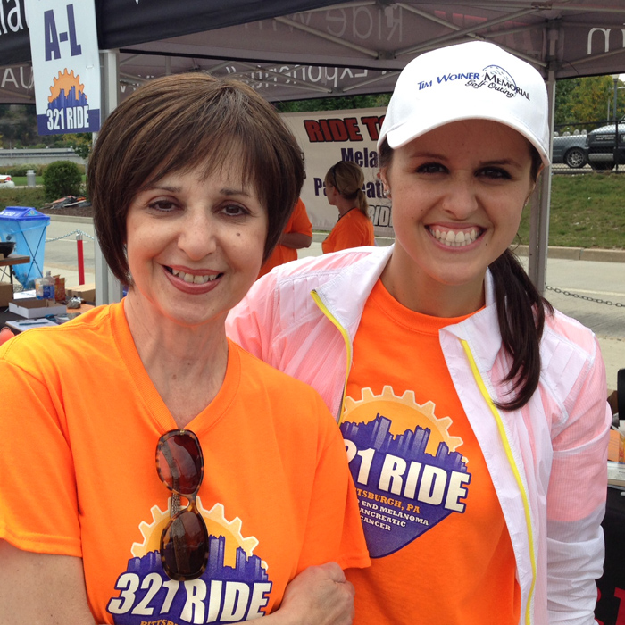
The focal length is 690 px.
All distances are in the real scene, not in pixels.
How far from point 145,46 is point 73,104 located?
1.61 meters

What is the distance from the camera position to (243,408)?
4.01 feet

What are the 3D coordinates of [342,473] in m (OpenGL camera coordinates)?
(0.06, -0.30, -1.30)

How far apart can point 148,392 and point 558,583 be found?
3.32 ft

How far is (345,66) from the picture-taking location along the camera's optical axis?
18.6 ft

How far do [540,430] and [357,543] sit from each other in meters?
0.44

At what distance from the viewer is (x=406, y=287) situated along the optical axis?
5.16 ft

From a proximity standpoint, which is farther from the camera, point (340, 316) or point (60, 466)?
point (340, 316)

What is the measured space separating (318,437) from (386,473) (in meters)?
0.22

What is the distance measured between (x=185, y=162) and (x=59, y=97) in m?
2.79

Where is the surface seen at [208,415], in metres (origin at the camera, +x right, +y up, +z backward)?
(-0.18, -0.18, -1.18)

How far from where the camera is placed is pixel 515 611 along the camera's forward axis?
145cm

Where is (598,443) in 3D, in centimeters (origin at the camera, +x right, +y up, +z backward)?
(61, -28, -146)

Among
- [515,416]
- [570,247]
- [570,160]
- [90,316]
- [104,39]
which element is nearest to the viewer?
[90,316]

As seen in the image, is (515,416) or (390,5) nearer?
(515,416)

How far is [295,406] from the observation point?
128cm

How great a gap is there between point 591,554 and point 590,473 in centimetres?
18

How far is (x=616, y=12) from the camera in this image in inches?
153

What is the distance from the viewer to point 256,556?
113 cm

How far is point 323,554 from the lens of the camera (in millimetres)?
1249

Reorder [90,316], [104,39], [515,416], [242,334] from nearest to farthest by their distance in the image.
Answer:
[90,316], [515,416], [242,334], [104,39]

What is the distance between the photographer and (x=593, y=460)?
4.81 feet

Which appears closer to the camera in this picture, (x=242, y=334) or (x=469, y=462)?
(x=469, y=462)
